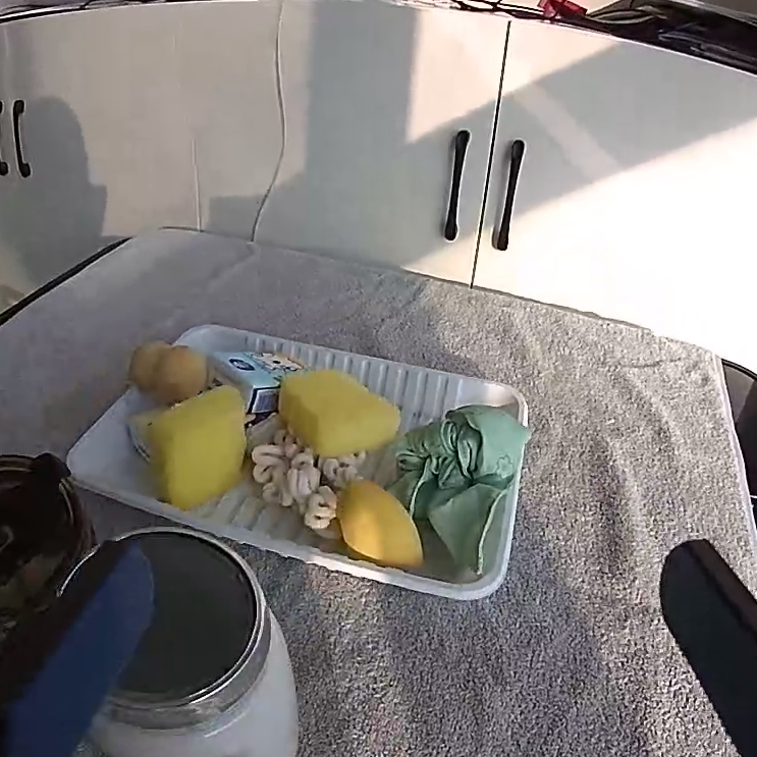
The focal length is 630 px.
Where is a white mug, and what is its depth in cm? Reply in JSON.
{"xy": [200, 733], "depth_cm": 16.9}
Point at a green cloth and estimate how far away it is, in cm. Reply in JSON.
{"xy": [461, 462], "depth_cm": 36.2}
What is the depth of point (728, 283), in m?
0.648
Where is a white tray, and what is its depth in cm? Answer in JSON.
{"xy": [104, 462], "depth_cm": 37.8}
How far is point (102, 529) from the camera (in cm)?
34.7
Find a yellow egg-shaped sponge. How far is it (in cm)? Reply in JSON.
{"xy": [325, 407], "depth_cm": 37.8}
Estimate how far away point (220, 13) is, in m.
0.649
